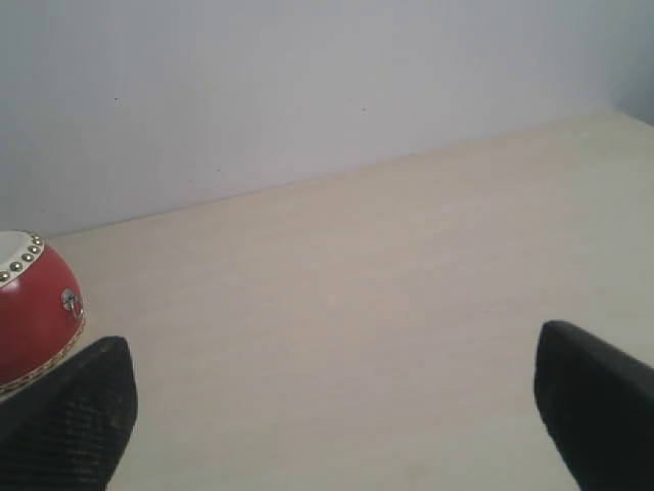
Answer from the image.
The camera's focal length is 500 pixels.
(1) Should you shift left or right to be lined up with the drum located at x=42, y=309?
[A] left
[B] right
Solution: A
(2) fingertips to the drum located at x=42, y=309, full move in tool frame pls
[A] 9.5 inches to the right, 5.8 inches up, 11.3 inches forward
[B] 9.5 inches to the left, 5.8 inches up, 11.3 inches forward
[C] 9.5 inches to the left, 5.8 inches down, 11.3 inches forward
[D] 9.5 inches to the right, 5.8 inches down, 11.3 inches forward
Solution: C
